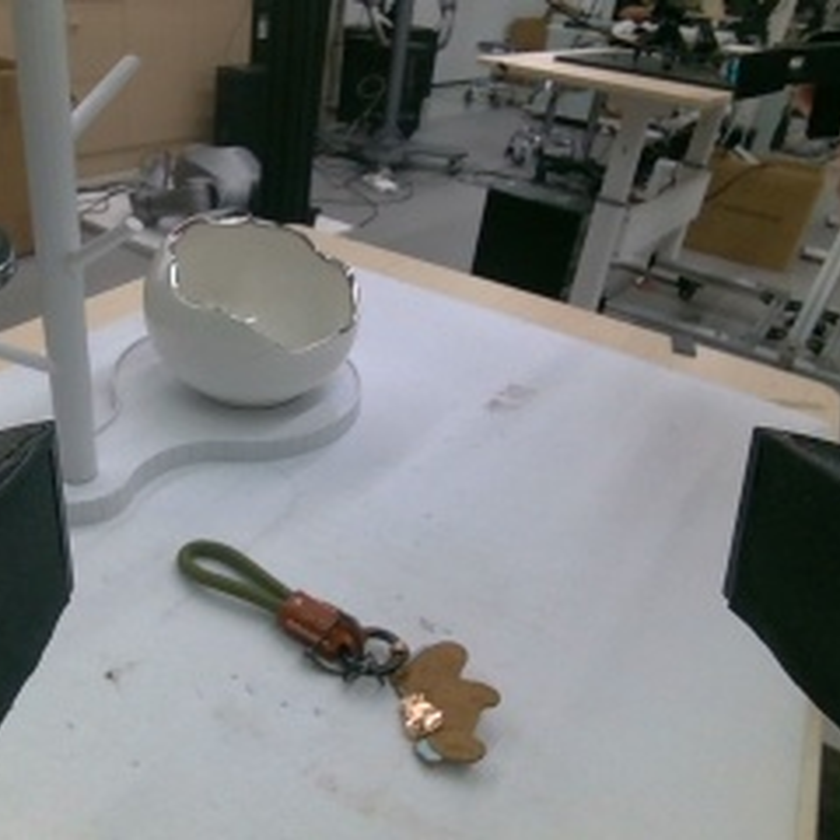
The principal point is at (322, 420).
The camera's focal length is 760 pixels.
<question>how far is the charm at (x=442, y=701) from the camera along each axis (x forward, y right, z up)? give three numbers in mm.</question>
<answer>(317, 50, -118)</answer>
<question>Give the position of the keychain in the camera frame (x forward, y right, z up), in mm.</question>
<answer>(331, 14, -101)</answer>
